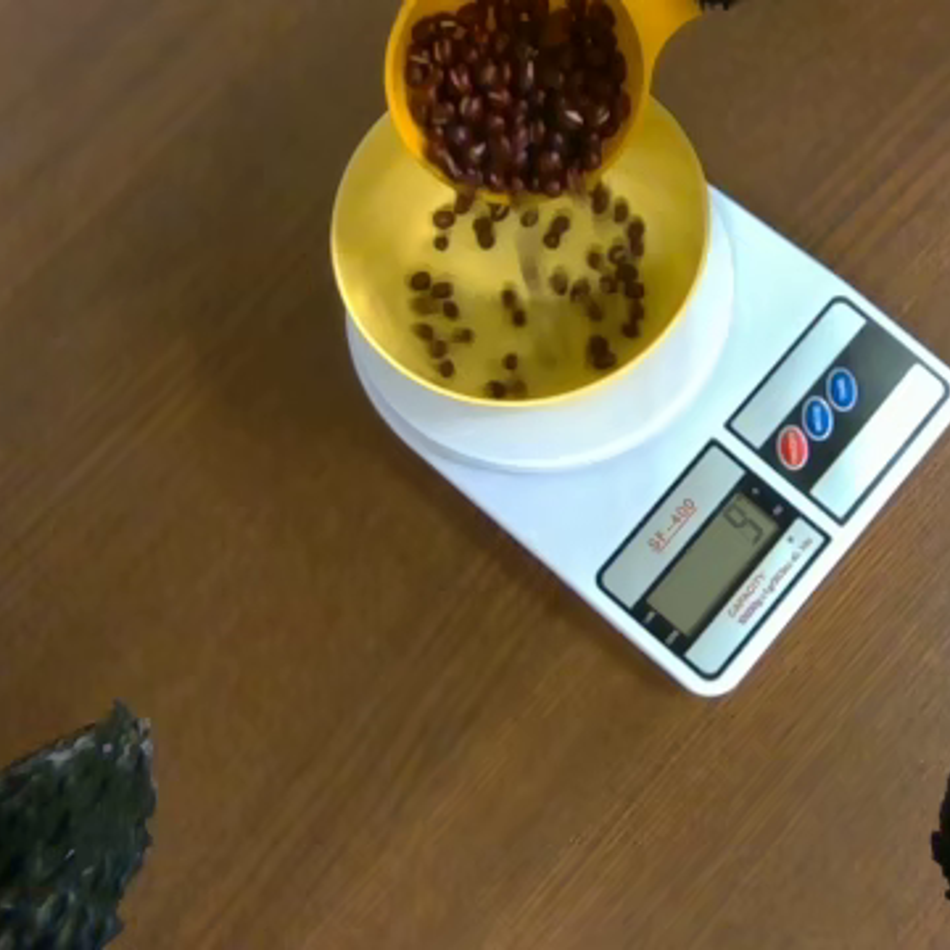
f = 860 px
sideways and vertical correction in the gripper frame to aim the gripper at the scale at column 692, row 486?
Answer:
Right 47 mm, down 67 mm.
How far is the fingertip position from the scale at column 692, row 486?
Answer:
221 mm.
